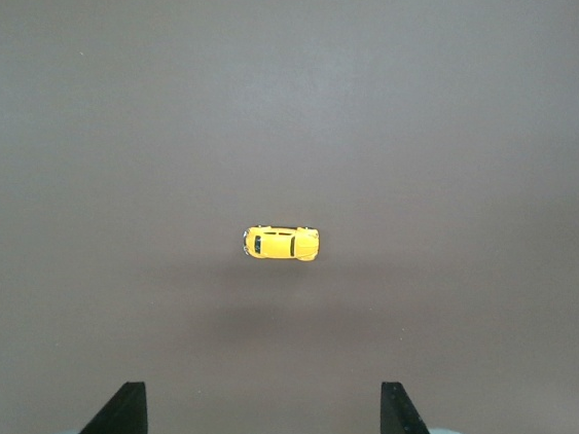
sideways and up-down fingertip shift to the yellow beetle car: 0.026 m to the left, 0.025 m up
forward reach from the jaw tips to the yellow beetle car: 0.403 m
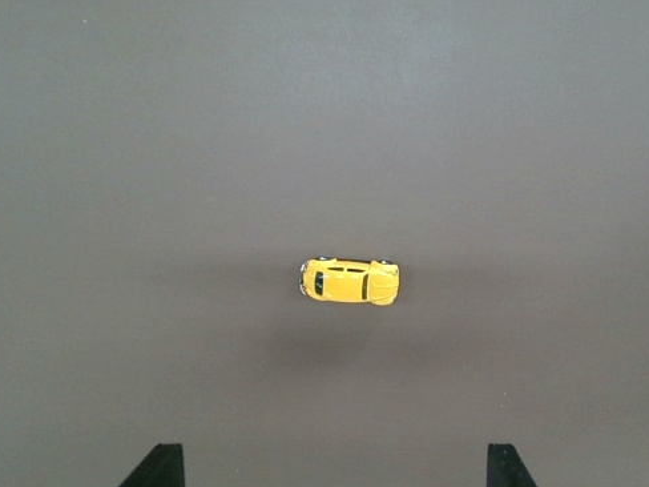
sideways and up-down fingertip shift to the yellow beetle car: 0.034 m to the left, 0.006 m up
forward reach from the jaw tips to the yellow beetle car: 0.393 m
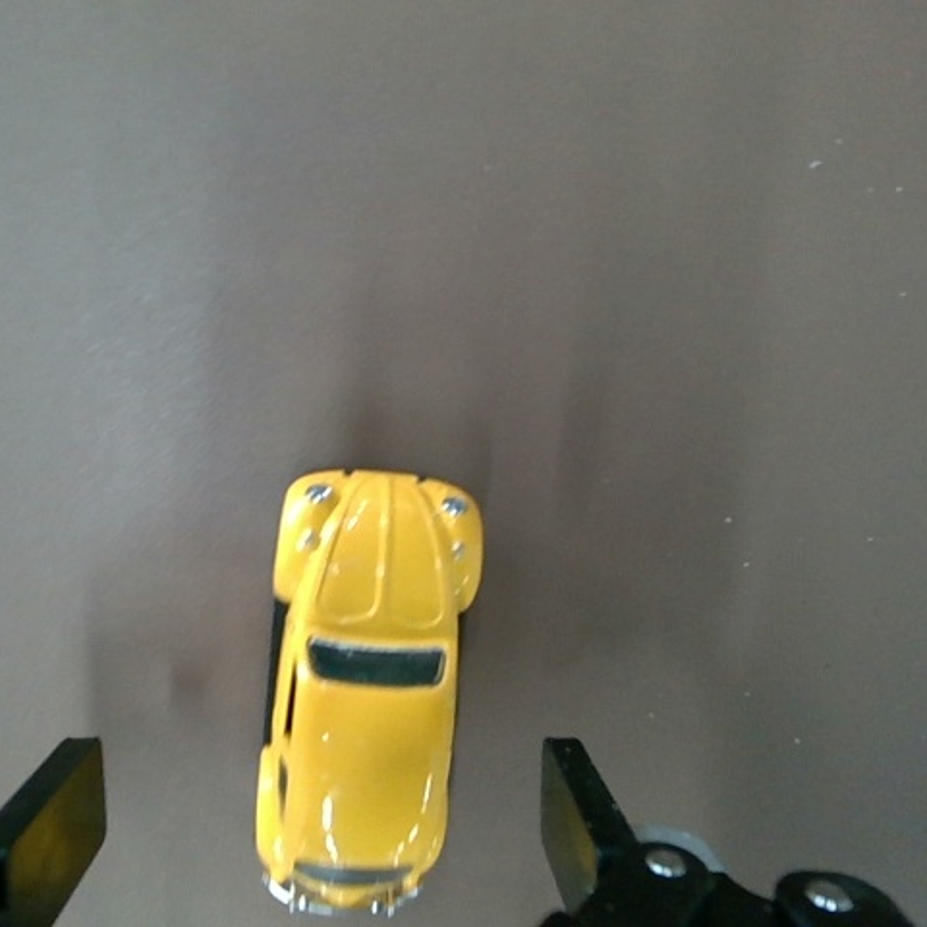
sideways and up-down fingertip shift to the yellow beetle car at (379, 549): 0.012 m to the right, 0.045 m up
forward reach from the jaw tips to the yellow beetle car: 0.006 m
